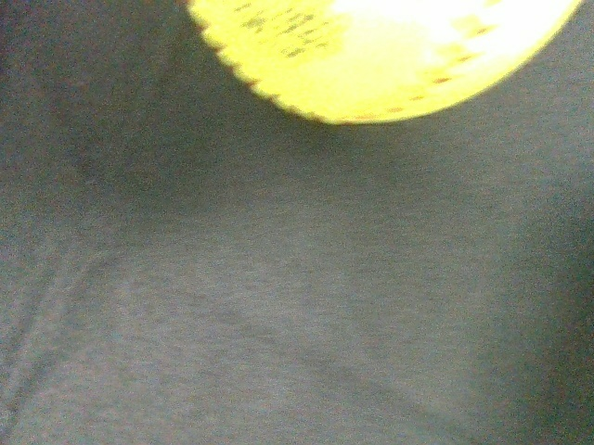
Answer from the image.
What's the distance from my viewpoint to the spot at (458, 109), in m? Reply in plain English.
0.178 m or so.
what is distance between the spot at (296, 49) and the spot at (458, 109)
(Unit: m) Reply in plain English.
~0.080 m
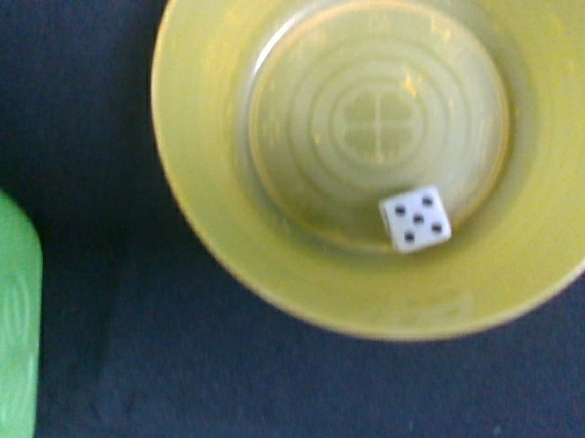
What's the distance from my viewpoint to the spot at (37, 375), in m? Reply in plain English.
0.171 m or so.
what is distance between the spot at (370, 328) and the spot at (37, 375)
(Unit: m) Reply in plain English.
~0.105 m
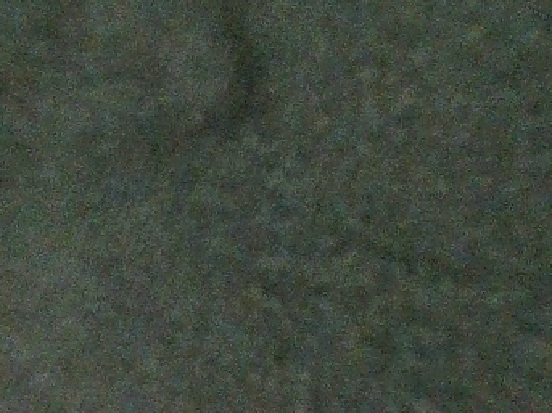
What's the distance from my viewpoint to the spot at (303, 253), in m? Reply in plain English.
0.058 m or so.
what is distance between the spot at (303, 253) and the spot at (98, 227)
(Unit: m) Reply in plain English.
~0.012 m
